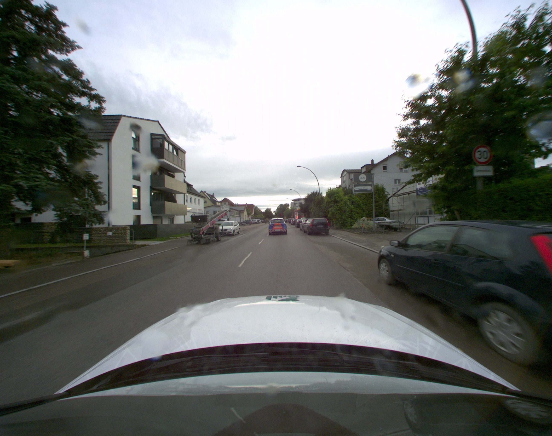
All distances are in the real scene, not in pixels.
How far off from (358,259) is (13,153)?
40.4 ft

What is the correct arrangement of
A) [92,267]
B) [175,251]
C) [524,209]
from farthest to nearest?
[175,251], [92,267], [524,209]

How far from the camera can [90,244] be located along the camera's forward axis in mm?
12075

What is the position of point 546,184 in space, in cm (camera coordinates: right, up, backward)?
(585, 70, -454)

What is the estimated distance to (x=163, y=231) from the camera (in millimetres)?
17618

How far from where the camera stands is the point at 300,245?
11213 millimetres

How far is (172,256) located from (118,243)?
22.2 ft

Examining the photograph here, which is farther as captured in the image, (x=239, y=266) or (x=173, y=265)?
(x=173, y=265)

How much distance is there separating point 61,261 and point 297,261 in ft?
30.6

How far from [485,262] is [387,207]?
3294cm

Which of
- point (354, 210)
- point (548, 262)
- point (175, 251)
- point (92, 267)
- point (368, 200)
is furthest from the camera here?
point (368, 200)

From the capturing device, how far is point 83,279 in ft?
19.5

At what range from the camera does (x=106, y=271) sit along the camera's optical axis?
689 cm

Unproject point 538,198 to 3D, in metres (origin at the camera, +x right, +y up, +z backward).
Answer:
(5.81, 0.40, -4.63)

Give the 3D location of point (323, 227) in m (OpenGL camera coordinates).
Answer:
(3.70, -0.91, -17.43)

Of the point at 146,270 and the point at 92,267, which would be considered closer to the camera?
the point at 146,270

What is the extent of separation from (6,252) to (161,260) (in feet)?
18.4

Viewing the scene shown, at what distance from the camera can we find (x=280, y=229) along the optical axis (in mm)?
18411

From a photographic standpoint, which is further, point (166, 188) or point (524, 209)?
point (166, 188)

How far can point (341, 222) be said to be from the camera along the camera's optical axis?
22.4 meters

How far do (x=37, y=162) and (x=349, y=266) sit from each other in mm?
11298

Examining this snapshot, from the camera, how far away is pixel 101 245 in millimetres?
12023

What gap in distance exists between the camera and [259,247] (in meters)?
10.7
